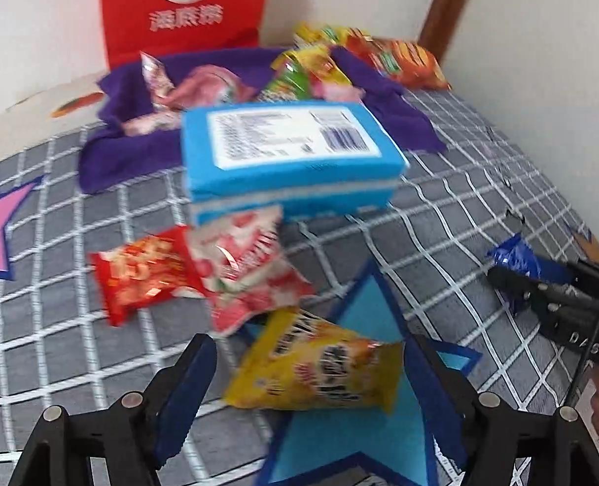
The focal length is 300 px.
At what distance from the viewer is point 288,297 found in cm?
18.4

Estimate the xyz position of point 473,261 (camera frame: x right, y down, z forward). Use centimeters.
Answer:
(15.3, 1.5, 23.5)

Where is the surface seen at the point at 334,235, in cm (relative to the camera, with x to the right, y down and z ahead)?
(2.6, -0.6, 22.6)

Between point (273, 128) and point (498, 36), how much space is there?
652 millimetres

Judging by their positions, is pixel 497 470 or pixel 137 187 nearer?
pixel 497 470

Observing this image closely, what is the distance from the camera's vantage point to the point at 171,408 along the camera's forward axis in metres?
0.068

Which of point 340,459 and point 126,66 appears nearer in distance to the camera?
point 340,459

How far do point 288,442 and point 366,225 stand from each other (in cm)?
16.7

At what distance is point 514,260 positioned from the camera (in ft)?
0.617

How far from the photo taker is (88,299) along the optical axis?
165 mm

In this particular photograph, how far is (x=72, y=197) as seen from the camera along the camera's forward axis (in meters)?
0.211

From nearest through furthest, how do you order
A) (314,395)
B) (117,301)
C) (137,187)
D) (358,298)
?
(314,395), (117,301), (358,298), (137,187)

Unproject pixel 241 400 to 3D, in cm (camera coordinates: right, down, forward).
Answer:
(-3.1, 8.1, 13.9)

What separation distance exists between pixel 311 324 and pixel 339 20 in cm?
62.4

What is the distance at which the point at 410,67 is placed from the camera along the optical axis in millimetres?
421

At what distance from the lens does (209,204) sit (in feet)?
0.593

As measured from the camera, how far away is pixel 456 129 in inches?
15.15

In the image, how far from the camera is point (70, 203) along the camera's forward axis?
0.207m

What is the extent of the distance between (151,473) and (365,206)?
225mm

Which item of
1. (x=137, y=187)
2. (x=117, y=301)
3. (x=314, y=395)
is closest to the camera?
(x=314, y=395)

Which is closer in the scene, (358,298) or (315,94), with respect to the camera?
(358,298)

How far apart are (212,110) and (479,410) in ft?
0.771

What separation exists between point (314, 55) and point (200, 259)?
28.6 cm
